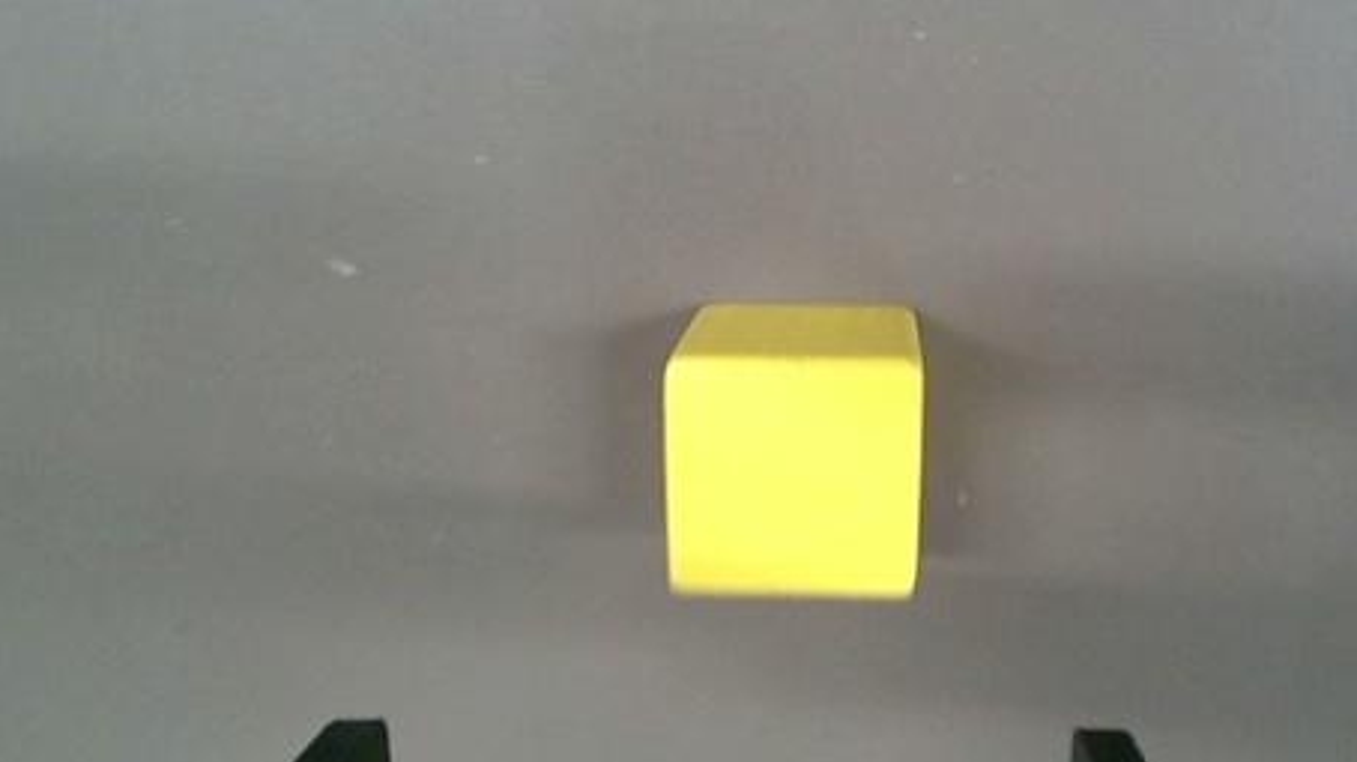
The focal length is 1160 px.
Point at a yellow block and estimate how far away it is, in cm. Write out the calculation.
Position in the image: (793, 404)
Endpoints: (665, 451), (919, 451)
Span in the image = 919 - 665 = 254 px
Physical span ≈ 5.0 cm
Depth = focal length * physical span / span in the image = 1160 * 5.0 / 254 = 22.8 cm
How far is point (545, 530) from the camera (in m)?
0.286
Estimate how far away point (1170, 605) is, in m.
0.285
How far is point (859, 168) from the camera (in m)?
0.261
